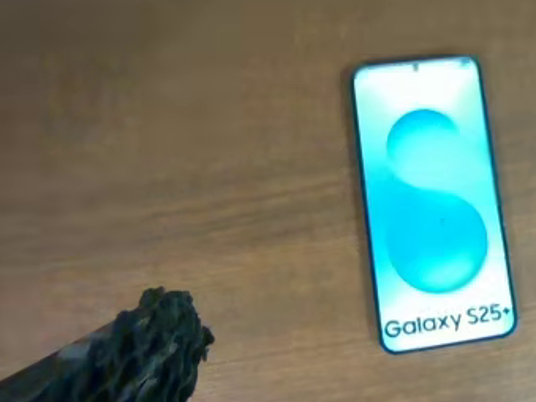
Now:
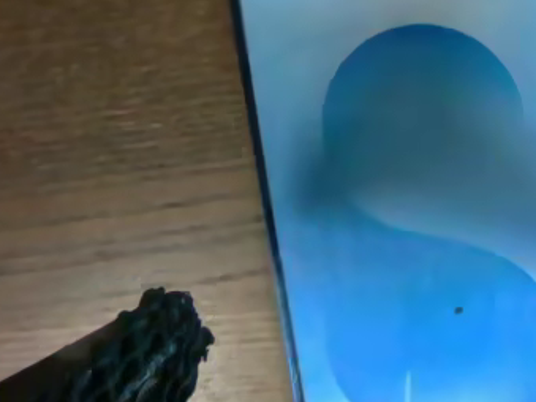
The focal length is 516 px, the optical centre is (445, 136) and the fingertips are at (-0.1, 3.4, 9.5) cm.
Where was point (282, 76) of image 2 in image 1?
[372, 129]
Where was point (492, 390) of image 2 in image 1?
[458, 259]
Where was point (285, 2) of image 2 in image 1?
[373, 101]
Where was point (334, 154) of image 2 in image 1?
[392, 157]
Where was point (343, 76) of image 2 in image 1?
[395, 127]
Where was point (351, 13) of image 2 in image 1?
[398, 105]
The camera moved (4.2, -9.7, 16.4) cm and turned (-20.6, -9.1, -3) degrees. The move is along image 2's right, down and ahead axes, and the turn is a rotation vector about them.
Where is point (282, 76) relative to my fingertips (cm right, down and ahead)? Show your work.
In image 1: (372, 129)
Lens distortion: small
With the camera's turn undone = (372, 129) rotated by (20.6, 9.1, 3) degrees = (459, -67)
Parallax in x = 459 - 282 = 177 px
Pixels from centre = 459 - 445 = 14 px
Depth = (focal length * move right - pixels from centre * move ahead) / parallax = (516 * 4.2 - 14 * 16.4) / 177 = (2167.2 - 229.6) / 177 = 1937.6 / 177 = 10.9 cm
Right of the camera = (x - centre x) * depth / focal length = (282 - 445) * 10.9 / 516 = -3.4 cm
Down from the camera = (y - centre y) * depth / focal length = (76 - 136) * 10.9 / 516 = -1.3 cm
From the fingertips = (right, down, depth) - fingertips = (-3.4, -1.3, 10.9) - (-0.1, 3.4, 9.5) = (-3.3, -4.7, 1.4) cm
Between the fingers? no
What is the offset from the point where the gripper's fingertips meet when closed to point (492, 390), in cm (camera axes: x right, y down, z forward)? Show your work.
In image 1: (458, 259)
Lens distortion: small
With the camera's turn undone = (458, 259) rotated by (20.6, 9.1, 3) degrees = (539, 74)
Parallax in y = 74 - 390 = -316 px
Pixels from centre = 74 - 136 = -62 px
Depth = (focal length * move down - pixels from centre * move ahead) / parallax = (516 * (-9.7) - (-62) * 16.4) / (-316) = (-5005.2 - (-1016.8)) / (-316) = -3988.4 / (-316) = 12.6 cm
Right of the camera = (x - centre x) * depth / focal length = (492 - 445) * 12.6 / 516 = 1.1 cm
Down from the camera = (y - centre y) * depth / focal length = (390 - 136) * 12.6 / 516 = 6.2 cm
From the fingertips = (right, down, depth) - fingertips = (1.1, 6.2, 12.6) - (-0.1, 3.4, 9.5) = (1.2, 2.8, 3.1) cm
Between the fingers? no
